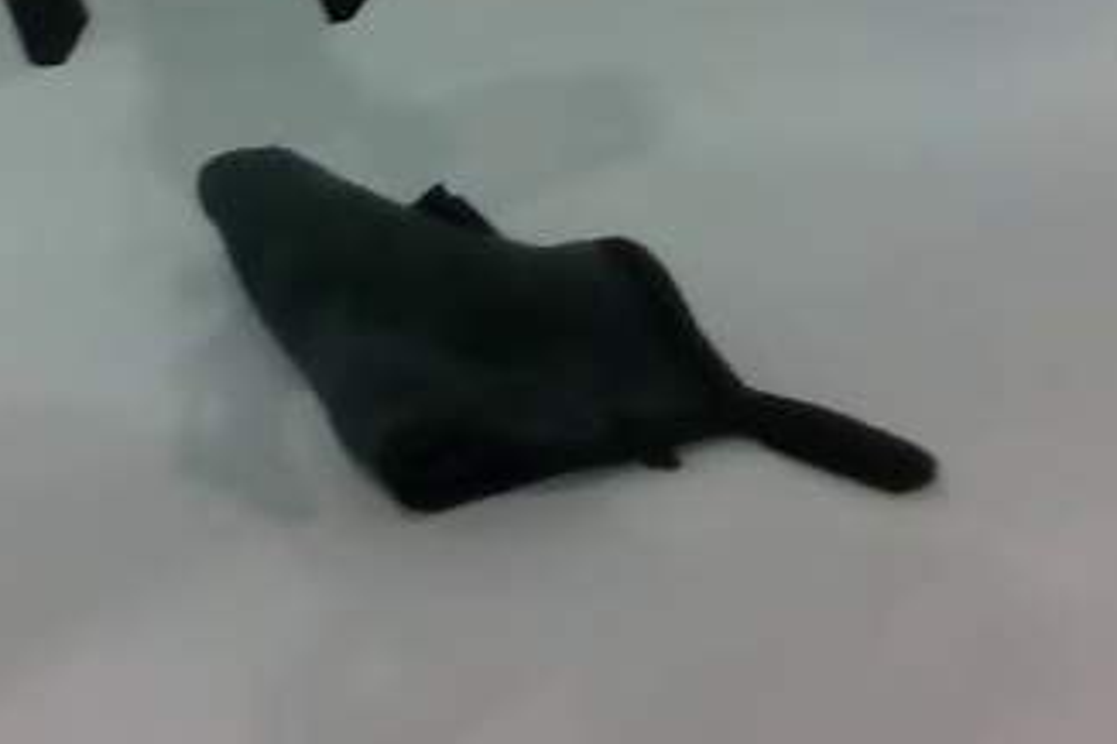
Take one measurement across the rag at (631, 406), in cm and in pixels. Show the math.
True size ≈ 16.3 cm
Edges: (249, 298), (921, 488)
Size in pixels = √((921 - 249)² + (488 - 298)²) = 698 px
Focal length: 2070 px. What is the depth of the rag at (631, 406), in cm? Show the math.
Depth = focal length × true size / size in pixels = 2070 × 16.3 / 698 = 48.3 cm
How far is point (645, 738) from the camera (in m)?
0.398
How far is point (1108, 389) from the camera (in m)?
0.483
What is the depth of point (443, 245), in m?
0.487
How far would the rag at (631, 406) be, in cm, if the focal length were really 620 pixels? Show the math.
Depth = focal length × true size / size in pixels = 620 × 16.3 / 698 = 14.5 cm
